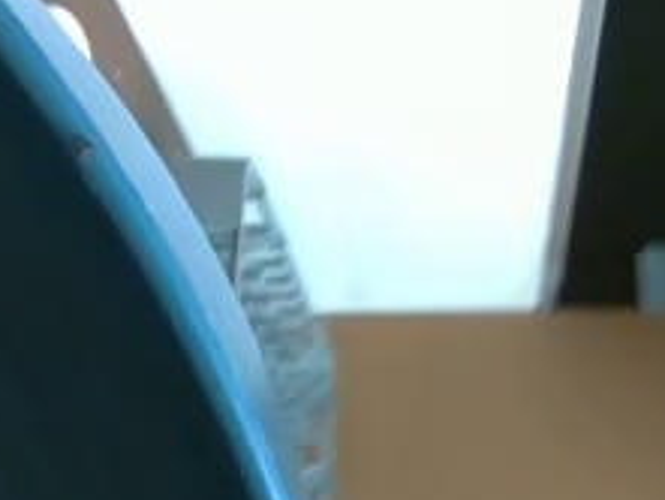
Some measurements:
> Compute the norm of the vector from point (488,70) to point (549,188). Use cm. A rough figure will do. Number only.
22
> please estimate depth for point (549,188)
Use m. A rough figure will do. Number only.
1.01
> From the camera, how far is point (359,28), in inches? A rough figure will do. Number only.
31
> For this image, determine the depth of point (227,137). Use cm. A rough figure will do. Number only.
92
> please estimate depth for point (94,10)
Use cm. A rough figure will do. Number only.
69
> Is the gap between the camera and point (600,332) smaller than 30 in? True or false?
false
